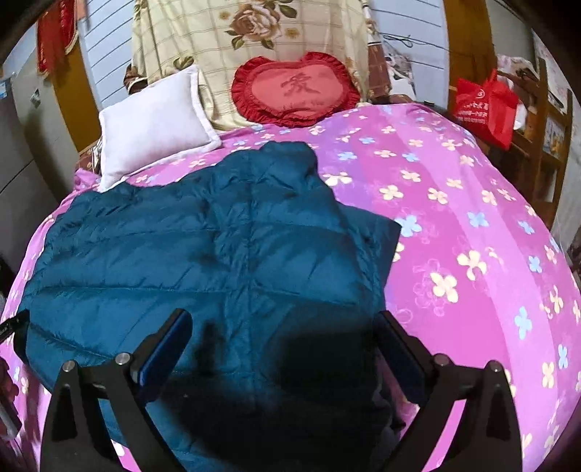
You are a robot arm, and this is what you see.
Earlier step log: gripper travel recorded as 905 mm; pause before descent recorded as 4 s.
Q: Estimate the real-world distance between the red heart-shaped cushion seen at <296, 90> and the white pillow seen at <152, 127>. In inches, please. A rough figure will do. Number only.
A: 19
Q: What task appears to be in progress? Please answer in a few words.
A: Folding a quilted jacket.
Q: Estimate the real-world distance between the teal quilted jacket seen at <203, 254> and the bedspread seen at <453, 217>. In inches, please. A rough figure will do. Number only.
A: 13
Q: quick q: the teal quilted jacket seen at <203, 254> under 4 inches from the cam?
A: No.
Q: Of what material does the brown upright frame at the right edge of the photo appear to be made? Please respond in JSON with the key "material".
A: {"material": "wood"}
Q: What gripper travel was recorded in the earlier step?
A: The recorded gripper travel was 905 mm.
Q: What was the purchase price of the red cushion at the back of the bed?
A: The purchase price of the red cushion cannot be determined from the photo.
